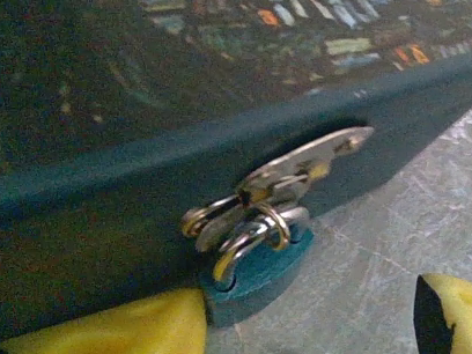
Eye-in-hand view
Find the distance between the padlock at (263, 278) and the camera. Approximately 9.6 centimetres.
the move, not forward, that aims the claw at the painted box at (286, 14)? The offset is 0.4 centimetres to the left and 5.7 centimetres up.
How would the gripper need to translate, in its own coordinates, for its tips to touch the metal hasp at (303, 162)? About 0.1 centimetres to the left, 3.5 centimetres up and 0.5 centimetres back.
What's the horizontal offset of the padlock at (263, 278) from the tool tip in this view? 1.0 centimetres to the left.
